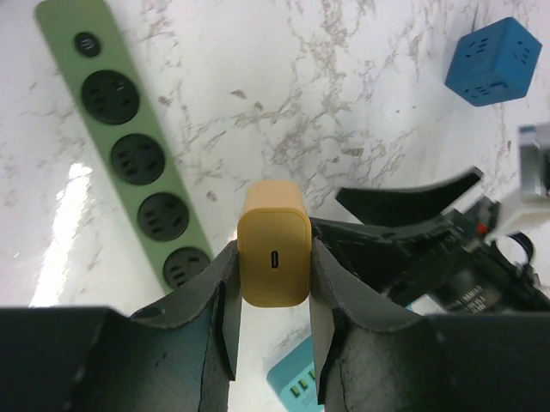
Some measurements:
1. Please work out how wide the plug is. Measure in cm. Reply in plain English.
2.8 cm
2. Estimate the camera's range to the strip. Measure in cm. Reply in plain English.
23.3 cm or so.
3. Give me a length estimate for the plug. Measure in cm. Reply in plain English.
I make the plug about 5.6 cm.
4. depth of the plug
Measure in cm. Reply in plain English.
I'd estimate 13.0 cm.
